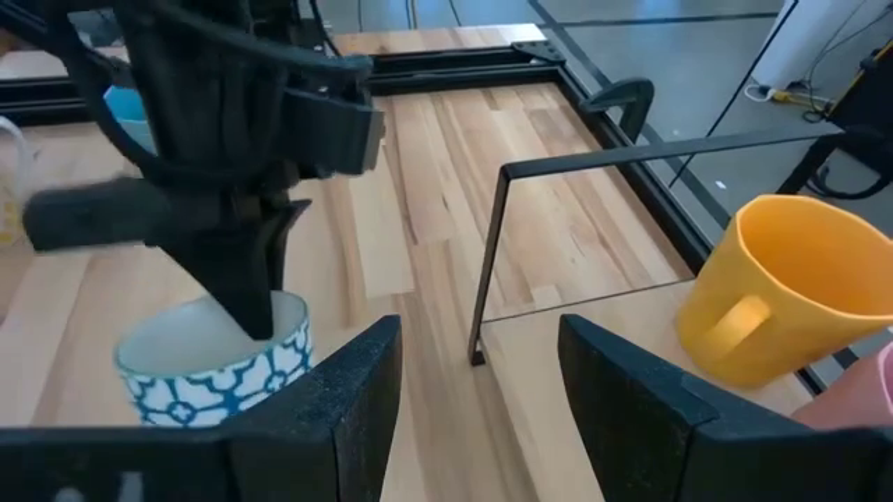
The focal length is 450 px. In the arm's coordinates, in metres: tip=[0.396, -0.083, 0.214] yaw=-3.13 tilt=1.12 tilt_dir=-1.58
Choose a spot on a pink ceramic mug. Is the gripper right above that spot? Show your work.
Pink ceramic mug: pixel (854, 405)
Spot straight below the gripper: below the image
Offset right in the image ≈ 0.178 m
Offset up in the image ≈ 0.027 m
Image right, in the arm's axes = (cos(yaw), sin(yaw)) = (cos(-3.13), sin(-3.13)) = (-1.000, -0.012)
Image up, in the arm's axes = (-sin(yaw), cos(yaw)) = (0.012, -1.000)
Move = offset right × image right + offset up × image up = 0.178 × (-1.000, -0.012) + 0.027 × (0.012, -1.000) = (-0.178, -0.029) m
New position = tip + move = (0.396, -0.083) + (-0.178, -0.029) = (0.218, -0.112) m
Distance to move = √((-0.178)² + (-0.029)²) = 0.180 m
Lined up (within 0.02 m)? 0.180 ≥ 0.02, so no
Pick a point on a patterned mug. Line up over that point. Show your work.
Patterned mug: pixel (184, 347)
Spot straight below the gripper: below the image
Offset right in the image ≈ -0.134 m
Offset up in the image ≈ 0.055 m
Image right, in the arm's axes = (cos(yaw), sin(yaw)) = (cos(-3.13), sin(-3.13)) = (-1.000, -0.012)
Image up, in the arm's axes = (-sin(yaw), cos(yaw)) = (0.012, -1.000)
Move = offset right × image right + offset up × image up = -0.134 × (-1.000, -0.012) + 0.055 × (0.012, -1.000) = (0.135, -0.053) m
New position = tip + move = (0.396, -0.083) + (0.135, -0.053) = (0.531, -0.136) m
Distance to move = √(0.135² + (-0.053)²) = 0.145 m
Lined up already (within 0.02 m)? 0.145 ≥ 0.02, so no
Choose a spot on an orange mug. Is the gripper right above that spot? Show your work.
Orange mug: pixel (761, 300)
Spot straight below the gripper: below the image
Offset right in the image ≈ 0.158 m
Offset up in the image ≈ 0.080 m
Image right, in the arm's axes = (cos(yaw), sin(yaw)) = (cos(-3.13), sin(-3.13)) = (-1.000, -0.012)
Image up, in the arm's axes = (-sin(yaw), cos(yaw)) = (0.012, -1.000)
Move = offset right × image right + offset up × image up = 0.158 × (-1.000, -0.012) + 0.080 × (0.012, -1.000) = (-0.157, -0.082) m
New position = tip + move = (0.396, -0.083) + (-0.157, -0.082) = (0.239, -0.165) m
Distance to move = √((-0.157)² + (-0.082)²) = 0.177 m
Lined up (within 0.02 m)? 0.177 ≥ 0.02, so no
